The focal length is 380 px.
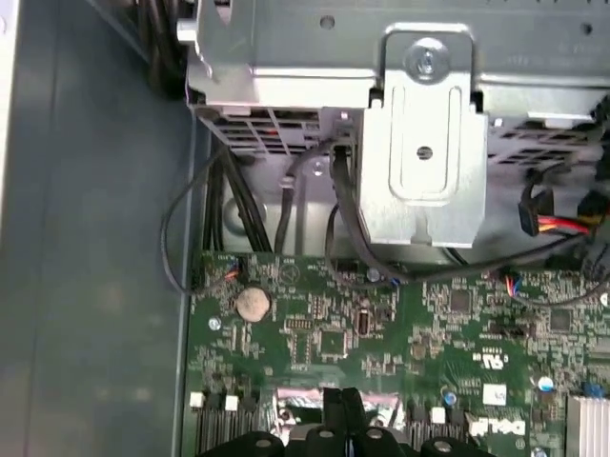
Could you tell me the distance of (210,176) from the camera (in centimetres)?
24.8

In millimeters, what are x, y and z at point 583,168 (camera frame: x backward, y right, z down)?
(-226, 169, -39)

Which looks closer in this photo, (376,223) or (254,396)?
(376,223)

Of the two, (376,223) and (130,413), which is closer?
(376,223)

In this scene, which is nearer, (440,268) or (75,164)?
(75,164)

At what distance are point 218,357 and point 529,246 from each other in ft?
0.669

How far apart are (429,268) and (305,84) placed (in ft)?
0.429

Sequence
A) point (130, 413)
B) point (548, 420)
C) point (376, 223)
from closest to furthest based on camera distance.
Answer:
point (376, 223)
point (130, 413)
point (548, 420)

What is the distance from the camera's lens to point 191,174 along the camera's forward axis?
0.740ft

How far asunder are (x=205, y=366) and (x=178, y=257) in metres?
0.070

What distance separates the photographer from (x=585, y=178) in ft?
0.751

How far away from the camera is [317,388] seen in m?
0.225

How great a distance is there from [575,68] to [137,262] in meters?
0.198

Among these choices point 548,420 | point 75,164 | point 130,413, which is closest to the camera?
point 75,164

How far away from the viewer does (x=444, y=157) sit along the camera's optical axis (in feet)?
0.474

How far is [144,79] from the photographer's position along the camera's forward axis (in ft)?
0.545

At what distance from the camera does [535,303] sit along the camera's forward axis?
21.8cm

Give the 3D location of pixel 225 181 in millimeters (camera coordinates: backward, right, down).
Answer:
(-250, -53, -34)

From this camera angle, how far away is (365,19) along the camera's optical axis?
0.486 ft

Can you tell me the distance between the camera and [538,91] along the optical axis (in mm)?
146

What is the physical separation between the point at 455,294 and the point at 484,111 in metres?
0.115

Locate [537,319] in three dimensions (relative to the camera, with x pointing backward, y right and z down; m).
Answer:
(-0.219, 0.136, 0.051)

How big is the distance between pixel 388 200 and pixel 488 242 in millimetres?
124
